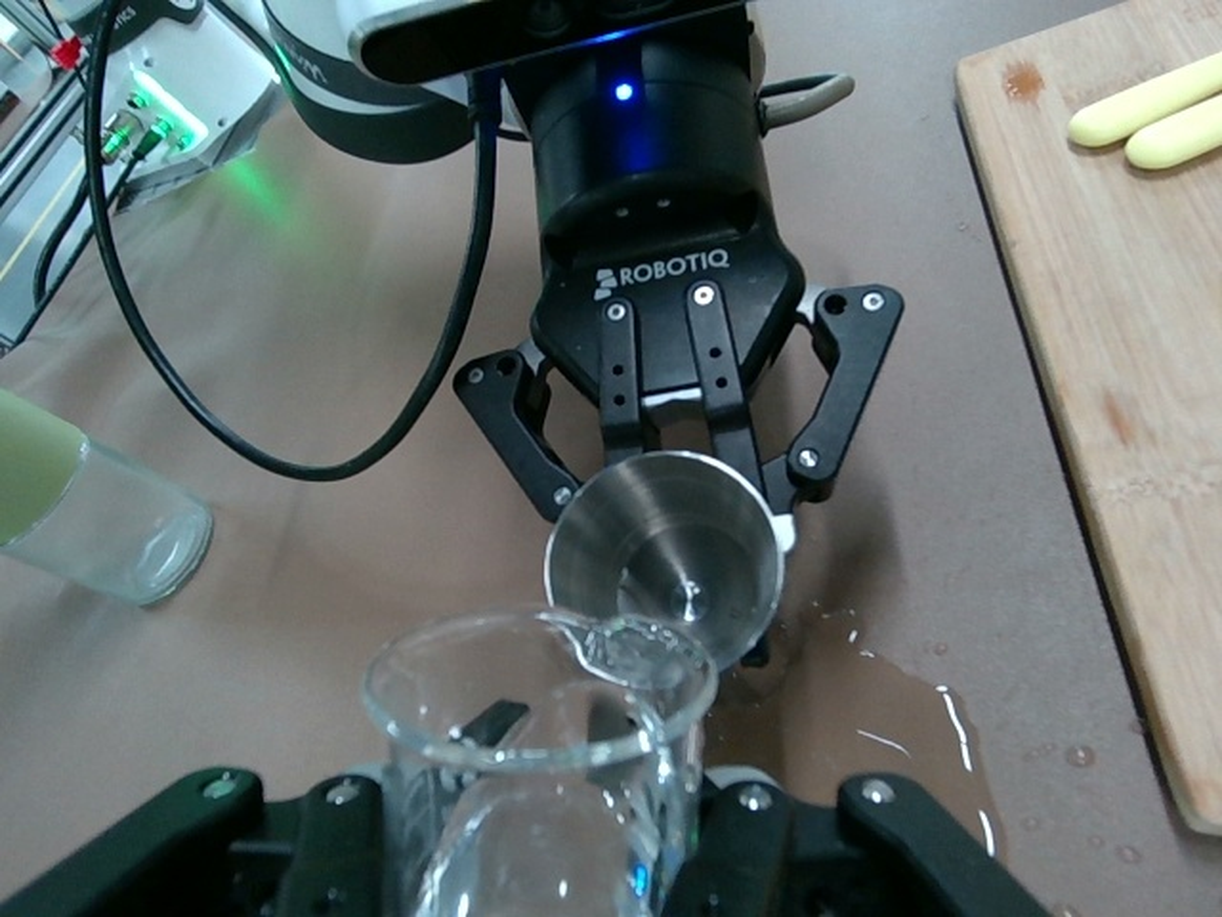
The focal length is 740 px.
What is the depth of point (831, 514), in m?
0.279
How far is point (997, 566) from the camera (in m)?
0.244
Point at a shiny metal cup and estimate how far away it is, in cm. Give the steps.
Pixel: (669, 535)
Opposite edges: (570, 506), (782, 588)
Size in pixels = sqrt((782 - 570)^2 + (588 - 506)^2) = 227 px
True size: about 5.0 cm
Depth = focal length * true size / size in pixels = 740 * 5.0 / 227 = 16.3 cm
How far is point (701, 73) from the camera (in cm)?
22.0
